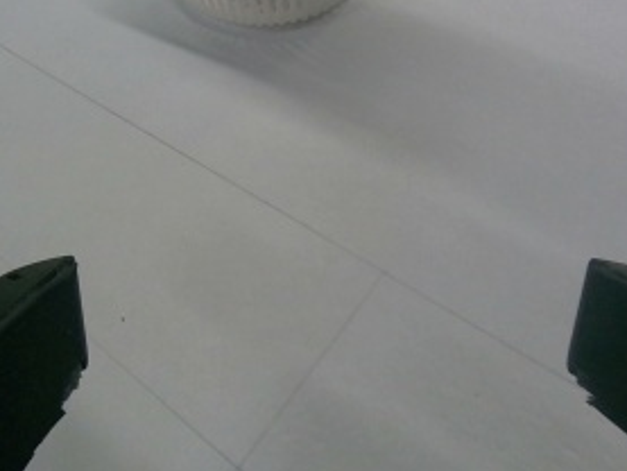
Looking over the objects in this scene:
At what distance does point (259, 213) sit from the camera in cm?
22.0

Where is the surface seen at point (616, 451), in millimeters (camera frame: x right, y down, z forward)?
(98, 71, 164)

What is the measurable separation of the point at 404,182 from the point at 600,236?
0.080m

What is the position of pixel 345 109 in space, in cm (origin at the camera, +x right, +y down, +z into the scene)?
(1.5, -6.2, 24.7)

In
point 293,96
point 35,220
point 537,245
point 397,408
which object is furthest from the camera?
point 293,96

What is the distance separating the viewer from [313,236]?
0.695ft

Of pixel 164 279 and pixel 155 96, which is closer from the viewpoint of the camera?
pixel 164 279

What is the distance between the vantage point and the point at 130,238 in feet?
0.716

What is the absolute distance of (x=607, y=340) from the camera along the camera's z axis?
0.086 meters

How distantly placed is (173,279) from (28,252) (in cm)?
7.4

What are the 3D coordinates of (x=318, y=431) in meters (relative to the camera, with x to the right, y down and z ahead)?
(0.001, 0.069, 0.173)

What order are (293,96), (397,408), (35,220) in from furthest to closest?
(293,96) → (35,220) → (397,408)

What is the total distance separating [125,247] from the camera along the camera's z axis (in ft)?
0.709

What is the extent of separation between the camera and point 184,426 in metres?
0.176

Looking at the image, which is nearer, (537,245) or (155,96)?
(537,245)

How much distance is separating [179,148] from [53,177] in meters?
0.066

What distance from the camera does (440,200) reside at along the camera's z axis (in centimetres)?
21.6

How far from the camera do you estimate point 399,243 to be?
0.681 feet

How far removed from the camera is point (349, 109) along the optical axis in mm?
247

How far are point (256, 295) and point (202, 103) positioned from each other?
0.116 meters

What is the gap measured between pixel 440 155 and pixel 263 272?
0.318ft

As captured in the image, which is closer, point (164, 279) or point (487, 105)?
point (164, 279)

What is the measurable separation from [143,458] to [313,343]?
7.5cm
